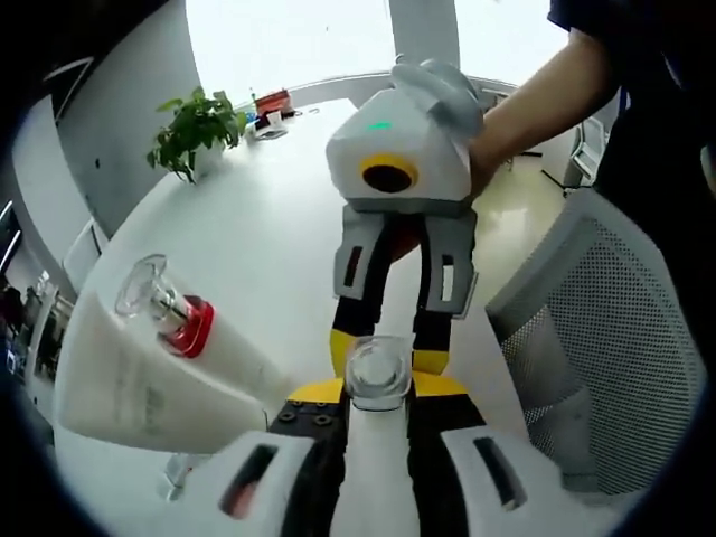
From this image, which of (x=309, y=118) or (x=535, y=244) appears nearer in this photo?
(x=309, y=118)

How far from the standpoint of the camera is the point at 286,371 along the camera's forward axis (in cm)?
21.0

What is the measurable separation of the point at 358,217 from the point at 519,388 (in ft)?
0.756

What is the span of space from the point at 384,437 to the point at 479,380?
3.93 inches

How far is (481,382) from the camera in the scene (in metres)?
0.180

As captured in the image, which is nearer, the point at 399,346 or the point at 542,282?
the point at 399,346

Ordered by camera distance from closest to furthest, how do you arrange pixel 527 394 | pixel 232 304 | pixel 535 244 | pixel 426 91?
pixel 426 91 < pixel 527 394 < pixel 232 304 < pixel 535 244

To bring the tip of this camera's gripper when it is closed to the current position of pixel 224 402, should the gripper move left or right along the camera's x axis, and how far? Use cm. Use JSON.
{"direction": "left", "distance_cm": 8.4}

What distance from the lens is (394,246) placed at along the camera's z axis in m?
0.171

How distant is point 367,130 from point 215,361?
0.147 metres

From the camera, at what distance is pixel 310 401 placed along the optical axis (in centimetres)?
8.0

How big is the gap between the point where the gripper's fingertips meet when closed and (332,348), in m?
0.028

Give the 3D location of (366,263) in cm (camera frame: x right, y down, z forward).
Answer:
(0.3, -0.3, 15.1)

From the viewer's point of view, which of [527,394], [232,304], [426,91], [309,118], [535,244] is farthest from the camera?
[535,244]

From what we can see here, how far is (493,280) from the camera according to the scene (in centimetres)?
119.9

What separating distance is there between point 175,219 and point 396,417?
67.9 centimetres

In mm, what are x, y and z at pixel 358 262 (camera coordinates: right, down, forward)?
(-2, -3, 153)

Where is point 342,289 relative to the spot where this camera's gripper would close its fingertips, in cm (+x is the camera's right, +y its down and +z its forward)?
(-1.0, -3.6, 2.8)

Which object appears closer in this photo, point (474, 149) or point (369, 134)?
point (369, 134)

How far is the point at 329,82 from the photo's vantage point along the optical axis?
1625mm

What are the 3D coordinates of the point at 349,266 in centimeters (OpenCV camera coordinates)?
(-0.8, 0.0, 15.5)

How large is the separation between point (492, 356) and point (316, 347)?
177mm

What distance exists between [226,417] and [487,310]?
0.845 feet

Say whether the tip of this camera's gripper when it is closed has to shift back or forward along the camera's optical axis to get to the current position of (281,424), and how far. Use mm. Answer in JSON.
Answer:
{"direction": "back", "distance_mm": 61}

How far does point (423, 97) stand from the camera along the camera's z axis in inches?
3.39

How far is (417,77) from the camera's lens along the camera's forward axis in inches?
3.36

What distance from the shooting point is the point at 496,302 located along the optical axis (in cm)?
22.1
